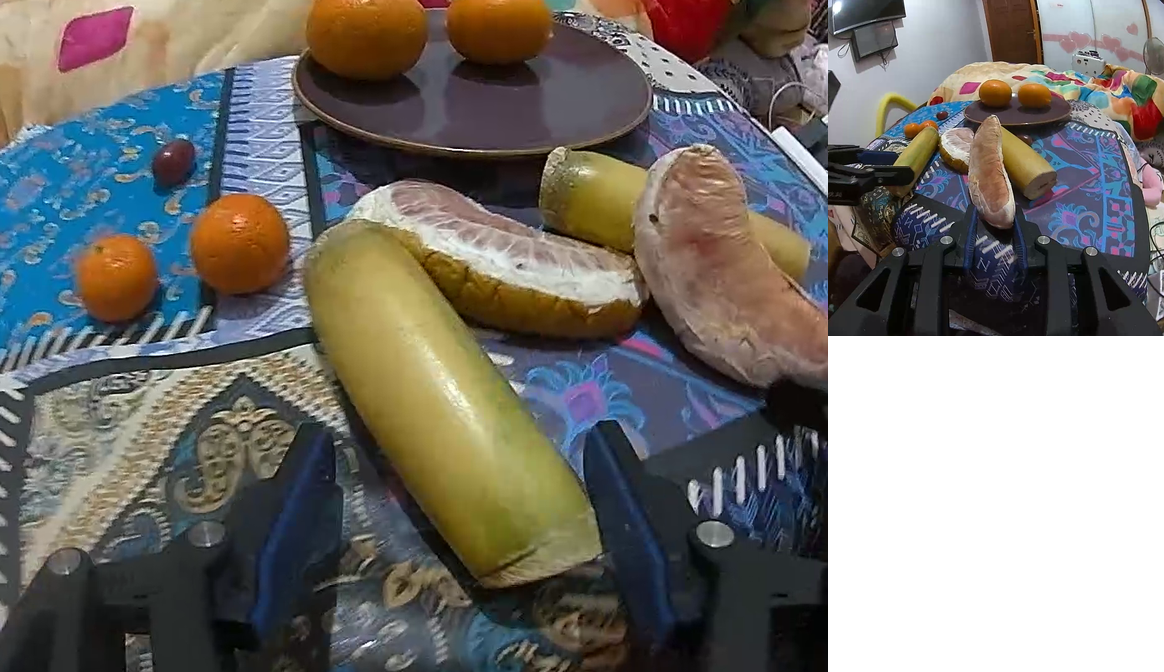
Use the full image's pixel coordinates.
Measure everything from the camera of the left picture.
- the dark plate near (475, 106) range from camera (cm): 25
- true distance the dark red grape-like fruit near (173, 160) to the long yellow-green stalk near (442, 407) (cm): 18
- more distant of point (750, 6) / point (178, 513): point (750, 6)
- range delta point (138, 142) minus point (425, 632) (cm): 13
- less depth (the dark red grape-like fruit near (173, 160) vs the long yellow-green stalk near (442, 407)): long yellow-green stalk
